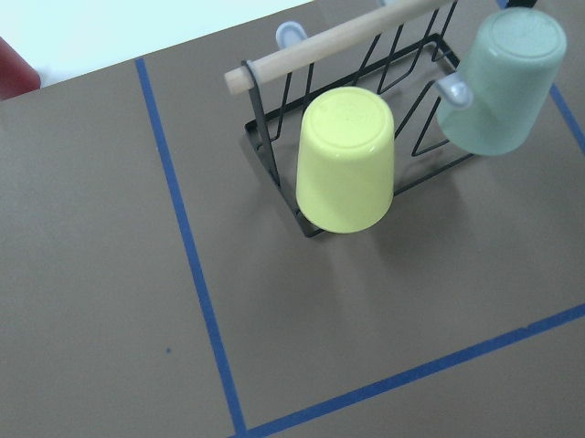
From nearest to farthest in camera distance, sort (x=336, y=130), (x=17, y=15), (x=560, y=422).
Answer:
1. (x=336, y=130)
2. (x=560, y=422)
3. (x=17, y=15)

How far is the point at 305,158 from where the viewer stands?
281 mm

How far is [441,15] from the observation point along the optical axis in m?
0.47

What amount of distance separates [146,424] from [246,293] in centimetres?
14.3

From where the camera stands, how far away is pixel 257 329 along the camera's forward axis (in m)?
0.39

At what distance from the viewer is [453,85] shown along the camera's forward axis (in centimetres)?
27.6

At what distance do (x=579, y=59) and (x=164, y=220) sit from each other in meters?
0.47

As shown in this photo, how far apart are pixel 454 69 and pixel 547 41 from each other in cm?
17.8

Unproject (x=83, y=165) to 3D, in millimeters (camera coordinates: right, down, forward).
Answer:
(-215, -57, 436)

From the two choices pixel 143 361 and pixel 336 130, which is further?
pixel 143 361

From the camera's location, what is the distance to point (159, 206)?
0.42 meters

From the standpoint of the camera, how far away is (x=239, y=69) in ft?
0.86

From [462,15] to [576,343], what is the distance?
13.92 inches

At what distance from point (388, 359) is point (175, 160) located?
0.928 ft

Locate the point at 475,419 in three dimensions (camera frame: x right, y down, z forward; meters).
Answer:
(0.159, 0.173, 0.367)

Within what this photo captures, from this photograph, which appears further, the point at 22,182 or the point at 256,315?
the point at 22,182

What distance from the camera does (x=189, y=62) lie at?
461 mm

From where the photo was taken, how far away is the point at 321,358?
1.258 ft

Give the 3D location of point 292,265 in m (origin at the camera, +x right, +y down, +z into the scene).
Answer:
(0.000, 0.043, 0.404)

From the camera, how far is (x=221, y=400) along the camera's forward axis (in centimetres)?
37.8

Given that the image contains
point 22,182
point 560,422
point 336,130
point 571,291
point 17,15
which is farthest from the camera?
point 17,15

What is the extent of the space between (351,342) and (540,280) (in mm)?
186

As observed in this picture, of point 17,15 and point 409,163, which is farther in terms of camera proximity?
point 17,15
